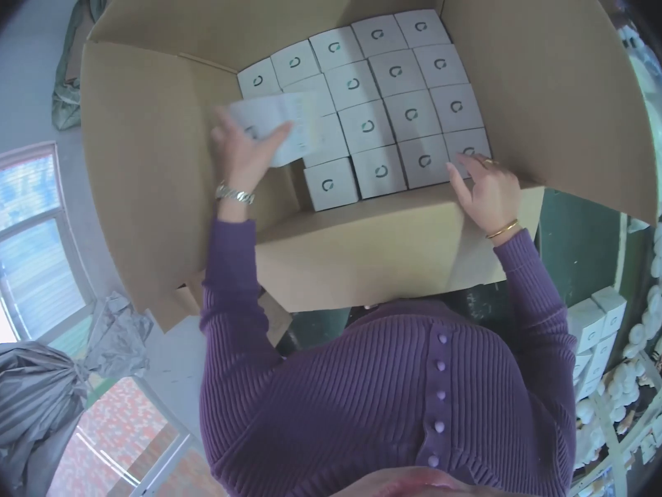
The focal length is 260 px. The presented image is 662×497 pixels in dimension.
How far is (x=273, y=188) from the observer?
0.658 m

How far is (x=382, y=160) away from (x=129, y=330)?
119.3cm

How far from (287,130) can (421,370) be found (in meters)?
0.349

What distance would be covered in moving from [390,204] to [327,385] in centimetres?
42.2

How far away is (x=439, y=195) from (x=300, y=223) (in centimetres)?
34.0

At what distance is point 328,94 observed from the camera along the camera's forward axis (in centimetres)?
52.8

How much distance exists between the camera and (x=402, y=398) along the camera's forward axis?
18.8cm

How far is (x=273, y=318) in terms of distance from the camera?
149.4cm

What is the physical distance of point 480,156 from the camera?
31.0 centimetres

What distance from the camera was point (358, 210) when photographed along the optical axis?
1.884 feet

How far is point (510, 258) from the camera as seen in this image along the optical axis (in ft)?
0.940

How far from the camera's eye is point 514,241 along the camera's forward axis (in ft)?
0.921

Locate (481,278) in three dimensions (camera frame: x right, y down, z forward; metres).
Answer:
(0.305, 0.059, 0.451)

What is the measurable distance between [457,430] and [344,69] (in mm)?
674

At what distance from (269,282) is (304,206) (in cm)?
31.7

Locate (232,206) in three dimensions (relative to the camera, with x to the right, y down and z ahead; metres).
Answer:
(-0.135, -0.058, 0.328)

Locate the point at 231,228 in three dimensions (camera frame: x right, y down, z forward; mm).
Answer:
(-139, -29, 339)

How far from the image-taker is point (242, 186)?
32.6cm
